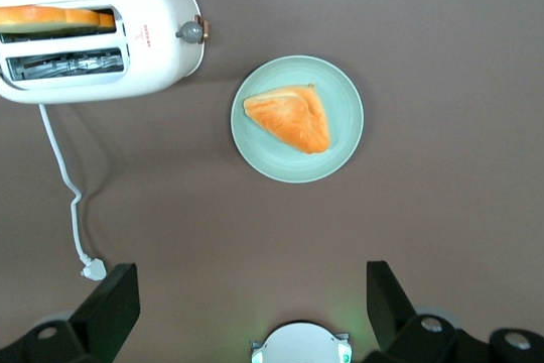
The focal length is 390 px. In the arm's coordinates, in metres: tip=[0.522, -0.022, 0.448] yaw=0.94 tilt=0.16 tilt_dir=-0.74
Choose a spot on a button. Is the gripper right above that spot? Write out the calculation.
Button: pixel (190, 31)
Where the gripper would land: (279, 76)
Error right in the image ≈ -0.092 m
Error up in the image ≈ 0.074 m
Image right, in the arm's axes = (cos(yaw), sin(yaw)) = (cos(0.94), sin(0.94)) = (0.590, 0.808)
Image up, in the arm's axes = (-sin(yaw), cos(yaw)) = (-0.808, 0.590)
Move = error right × image right + error up × image up = -0.092 × (0.590, 0.808) + 0.074 × (-0.808, 0.590) = (-0.114, -0.031) m
New position = tip + move = (0.522, -0.022) + (-0.114, -0.031) = (0.408, -0.053) m
Distance to move = √((-0.114)² + (-0.031)²) = 0.118 m
Lined up (within 0.02 m)? 0.118 ≥ 0.02, so no
